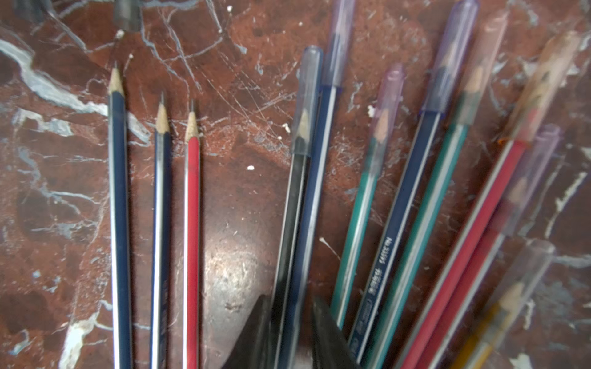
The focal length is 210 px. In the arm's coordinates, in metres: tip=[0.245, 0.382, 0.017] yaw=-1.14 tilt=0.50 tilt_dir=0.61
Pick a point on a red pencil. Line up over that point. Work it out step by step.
Red pencil: at (191, 137)
Spot straight below the gripper: (290, 303)
Offset right in the image ≈ -0.048 m
Offset up in the image ≈ 0.073 m
Image right, in the arm's axes = (cos(yaw), sin(yaw)) = (cos(-1.14), sin(-1.14)) = (0.418, -0.909)
Image up, in the arm's axes = (-sin(yaw), cos(yaw)) = (0.909, 0.418)
Move = offset right * image right + offset up * image up = -0.048 * (0.418, -0.909) + 0.073 * (0.909, 0.418) = (0.046, 0.074) m
Target = tip + move = (0.245, 0.382) + (0.046, 0.074) = (0.291, 0.456) m
Distance to move = sqrt(0.046^2 + 0.074^2) = 0.087 m
Lined up to begin with (within 0.02 m)? 0.087 >= 0.02, so no
